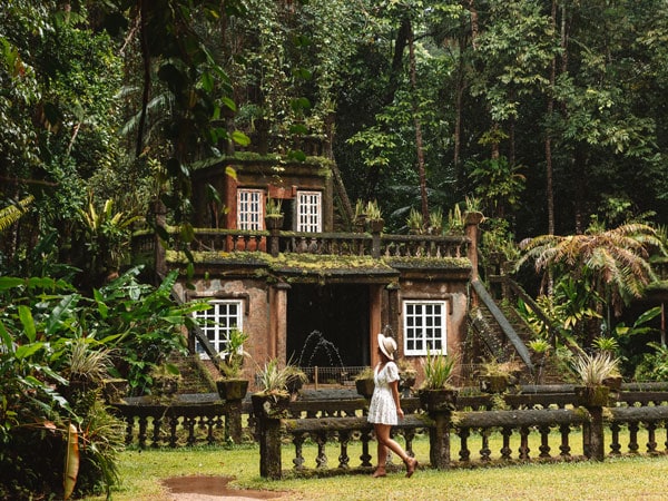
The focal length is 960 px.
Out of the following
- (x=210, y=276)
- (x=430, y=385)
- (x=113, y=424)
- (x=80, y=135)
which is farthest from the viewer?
(x=210, y=276)

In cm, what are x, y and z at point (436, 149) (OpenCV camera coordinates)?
(402, -393, 3747)

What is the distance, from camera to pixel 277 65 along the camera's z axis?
25.5 m

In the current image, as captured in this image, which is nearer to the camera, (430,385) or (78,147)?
(430,385)

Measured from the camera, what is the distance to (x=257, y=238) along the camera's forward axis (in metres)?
24.6

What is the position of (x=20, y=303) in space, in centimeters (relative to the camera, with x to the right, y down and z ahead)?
(-474, 80, 1453)

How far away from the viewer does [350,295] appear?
2806cm

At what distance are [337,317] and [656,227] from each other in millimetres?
12152

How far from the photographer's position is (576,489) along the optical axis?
1077 centimetres

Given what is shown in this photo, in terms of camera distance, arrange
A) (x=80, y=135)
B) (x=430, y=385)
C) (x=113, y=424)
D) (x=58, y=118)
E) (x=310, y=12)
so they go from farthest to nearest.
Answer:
(x=310, y=12), (x=80, y=135), (x=430, y=385), (x=113, y=424), (x=58, y=118)

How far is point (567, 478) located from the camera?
11711 millimetres

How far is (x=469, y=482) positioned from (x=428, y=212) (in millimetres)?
22846

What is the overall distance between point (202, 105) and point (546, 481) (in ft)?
29.9

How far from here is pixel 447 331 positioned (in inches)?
1054

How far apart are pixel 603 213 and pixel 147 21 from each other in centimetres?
3185

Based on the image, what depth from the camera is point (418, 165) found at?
1447 inches

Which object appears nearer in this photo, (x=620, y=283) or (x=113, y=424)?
(x=113, y=424)

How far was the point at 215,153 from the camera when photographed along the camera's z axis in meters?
3.61

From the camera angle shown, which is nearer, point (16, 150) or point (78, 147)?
point (16, 150)

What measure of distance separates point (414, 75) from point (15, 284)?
25.1 metres

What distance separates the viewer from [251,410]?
15789 millimetres

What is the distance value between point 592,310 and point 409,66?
41.5 feet

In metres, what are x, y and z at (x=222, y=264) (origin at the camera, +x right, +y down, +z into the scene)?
(-2.79, 0.35, 23.97)
